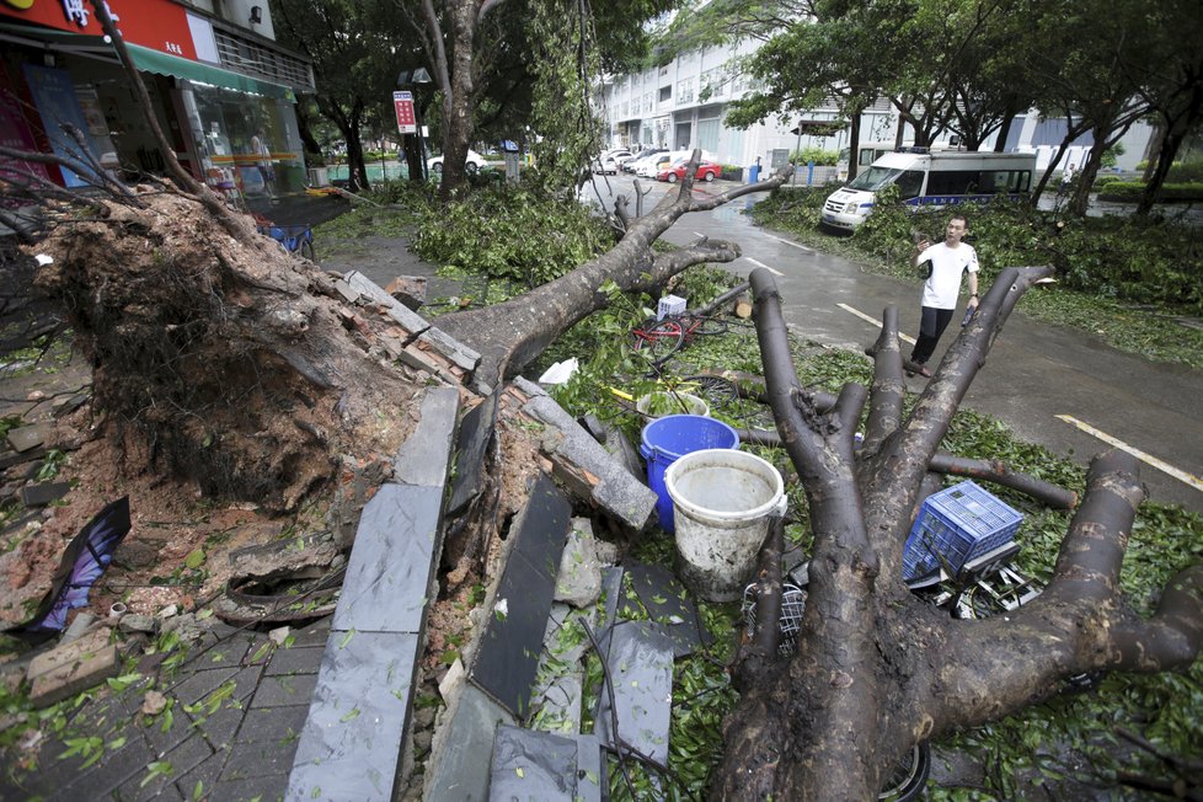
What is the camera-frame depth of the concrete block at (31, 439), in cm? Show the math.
Opposite edges: (7, 442), (51, 428)
Actual span across the line of sight ~ 28.2 cm
Span in pixels = sqrt((51 - 7)**2 + (442 - 428)**2) = 46 px
Focal length ~ 550 px
Depth = focal length * actual span / span in pixels = 550 * 28.2 / 46 = 337.2 cm
